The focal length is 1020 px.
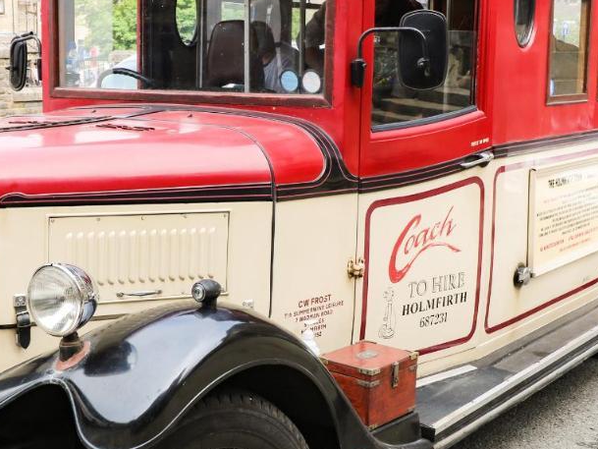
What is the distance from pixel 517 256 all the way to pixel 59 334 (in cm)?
281

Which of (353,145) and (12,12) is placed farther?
(12,12)

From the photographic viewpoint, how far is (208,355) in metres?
2.89

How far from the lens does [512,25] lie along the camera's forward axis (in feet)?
15.6

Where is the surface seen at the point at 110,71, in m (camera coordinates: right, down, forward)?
(-0.86, -0.70, 4.60)

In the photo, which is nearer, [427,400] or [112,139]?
[112,139]

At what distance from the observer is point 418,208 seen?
4267 millimetres

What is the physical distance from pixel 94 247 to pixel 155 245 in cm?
22

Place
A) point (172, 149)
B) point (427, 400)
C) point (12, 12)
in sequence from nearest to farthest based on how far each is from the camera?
point (172, 149) → point (427, 400) → point (12, 12)

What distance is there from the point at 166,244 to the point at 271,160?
509 millimetres

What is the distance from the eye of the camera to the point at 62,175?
10.6 ft

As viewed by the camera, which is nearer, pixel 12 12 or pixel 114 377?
pixel 114 377

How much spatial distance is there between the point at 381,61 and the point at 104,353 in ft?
5.67

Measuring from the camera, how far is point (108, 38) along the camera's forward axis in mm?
4618

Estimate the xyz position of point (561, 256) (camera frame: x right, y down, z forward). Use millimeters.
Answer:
(1384, 170, 5503)

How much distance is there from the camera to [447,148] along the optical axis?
4.38 m

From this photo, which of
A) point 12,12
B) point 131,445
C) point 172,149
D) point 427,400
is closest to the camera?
point 131,445

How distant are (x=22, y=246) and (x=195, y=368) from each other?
2.39 feet

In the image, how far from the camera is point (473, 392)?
14.4 feet

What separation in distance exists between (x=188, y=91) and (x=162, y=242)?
108 centimetres

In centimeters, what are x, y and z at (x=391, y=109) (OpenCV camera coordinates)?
(36, -46, 407)

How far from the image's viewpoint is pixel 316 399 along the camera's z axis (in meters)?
3.33

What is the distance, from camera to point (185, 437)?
9.51 feet
